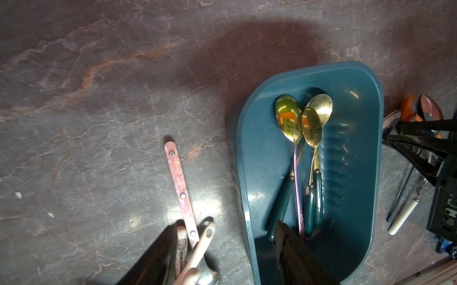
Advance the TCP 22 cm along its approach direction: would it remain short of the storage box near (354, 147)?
No.
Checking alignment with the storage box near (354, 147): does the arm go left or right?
Right.
